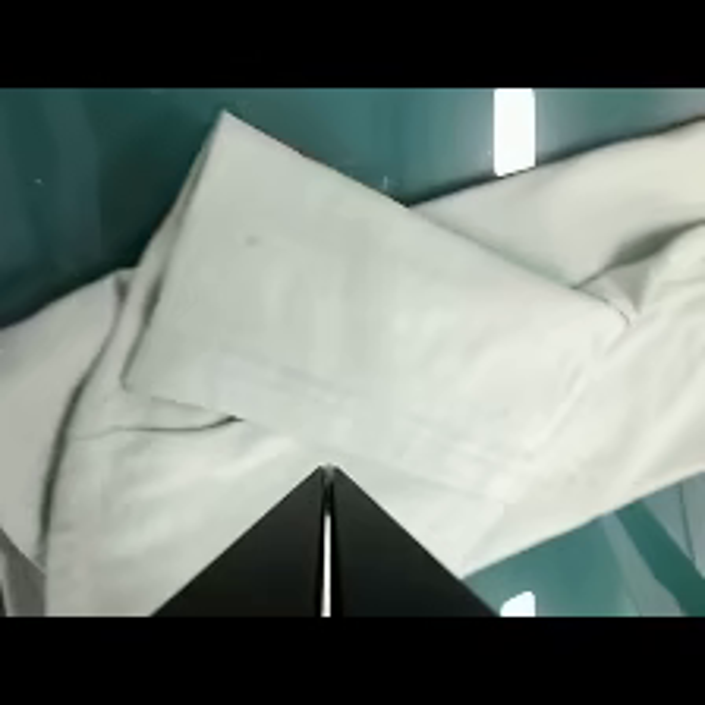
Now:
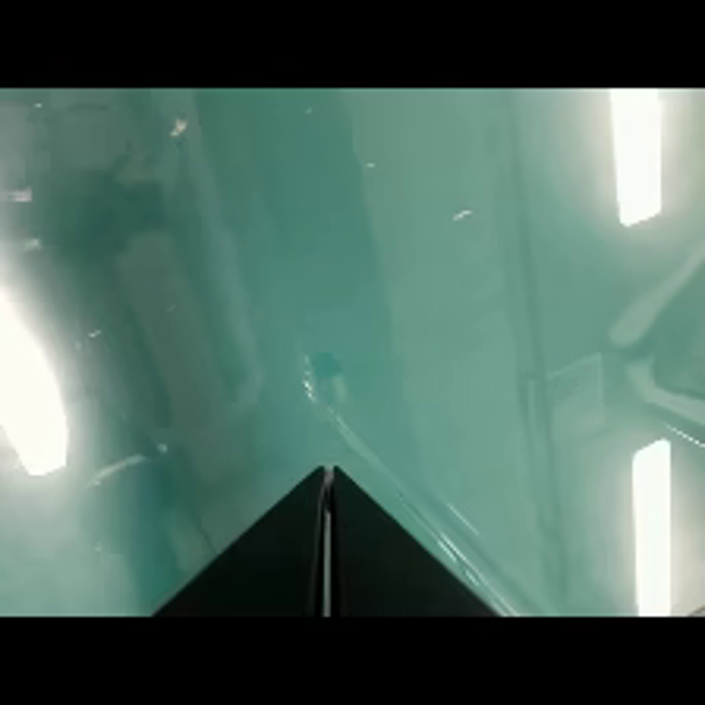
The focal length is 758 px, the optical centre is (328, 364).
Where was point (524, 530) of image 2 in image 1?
out of view
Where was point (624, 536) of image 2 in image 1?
out of view
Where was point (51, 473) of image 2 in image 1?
out of view
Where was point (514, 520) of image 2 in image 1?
out of view
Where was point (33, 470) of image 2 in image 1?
out of view
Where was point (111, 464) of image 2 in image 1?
out of view
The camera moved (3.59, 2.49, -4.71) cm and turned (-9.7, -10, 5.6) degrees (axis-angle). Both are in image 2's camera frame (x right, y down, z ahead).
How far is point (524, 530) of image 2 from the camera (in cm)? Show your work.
In image 1: out of view, so can't triangulate
Depth ≈ 44.5 cm
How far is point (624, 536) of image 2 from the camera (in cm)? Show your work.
In image 1: out of view, so can't triangulate
Depth ≈ 48.0 cm
